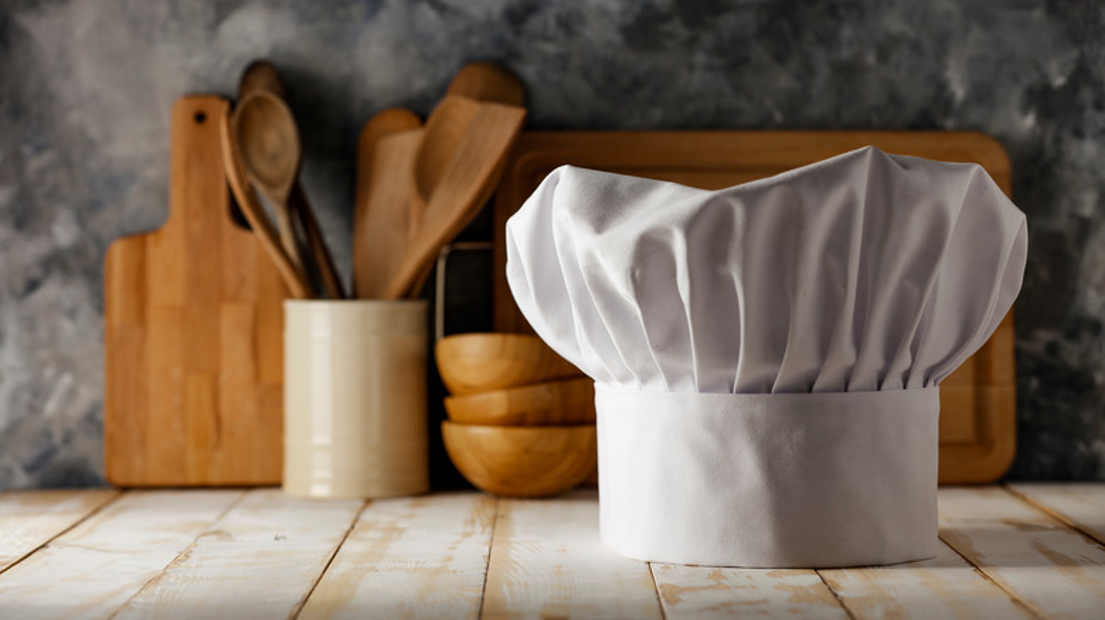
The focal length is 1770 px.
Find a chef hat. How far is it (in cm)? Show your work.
Location: (771, 347)
Edge pixels: (558, 351), (1005, 313)
Apparent size = √((1005 − 558)² + (351 − 313)²) = 449 px
Physical size ≈ 26.5 cm
Distance = focal length × physical size ÷ apparent size = 1770 × 26.5 ÷ 449 = 104.5 cm
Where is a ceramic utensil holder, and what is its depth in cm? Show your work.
Location: (356, 398)
Edge pixels: (354, 300), (354, 497)
Apparent size = 497 − 300 = 197 px
Physical size ≈ 14.6 cm
Distance = focal length × physical size ÷ apparent size = 1770 × 14.6 ÷ 197 = 131.2 cm
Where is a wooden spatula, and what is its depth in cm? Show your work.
Location: (452, 180)
Edge pixels: (394, 297), (489, 104)
Apparent size = √((489 − 394)² + (297 − 104)²) = 215 px
Physical size ≈ 16.1 cm
Distance = focal length × physical size ÷ apparent size = 1770 × 16.1 ÷ 215 = 132.5 cm
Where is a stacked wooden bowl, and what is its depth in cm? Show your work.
Location: (516, 415)
Edge pixels: (454, 336), (573, 486)
Apparent size = √((573 − 454)² + (486 − 336)²) = 191 px
Physical size ≈ 13.8 cm
Distance = focal length × physical size ÷ apparent size = 1770 × 13.8 ÷ 191 = 127.9 cm
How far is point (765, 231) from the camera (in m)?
1.010
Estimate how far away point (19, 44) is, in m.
1.378
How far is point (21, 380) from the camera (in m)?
1.379
